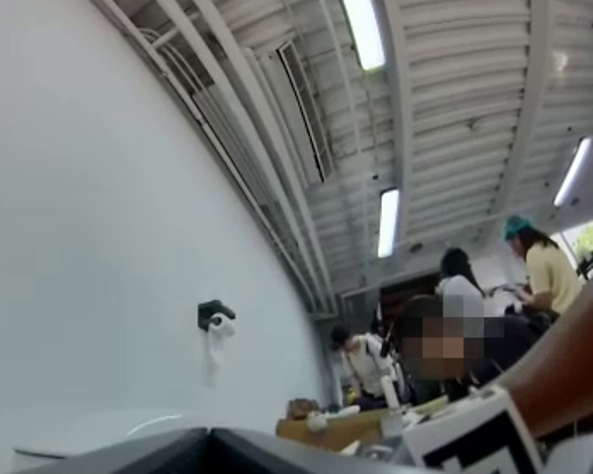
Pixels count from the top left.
Question: I'd like the distance from the camera to point (23, 275).
Answer: 0.31m.

Question: Give me the depth of point (319, 174).
Answer: 2.56m.

Question: Find the distance between point (234, 329) and the camera.
Answer: 0.95m.

Question: From where this photo was taken, how far away is point (203, 316)?
Answer: 0.91m.

